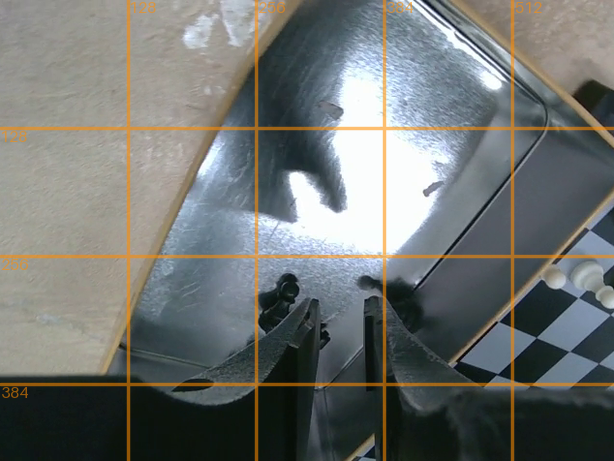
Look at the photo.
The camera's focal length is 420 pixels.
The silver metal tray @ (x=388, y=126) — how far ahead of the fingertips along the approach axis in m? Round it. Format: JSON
{"value_m": 0.05}

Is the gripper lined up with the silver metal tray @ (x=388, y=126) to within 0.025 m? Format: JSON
{"value": false}

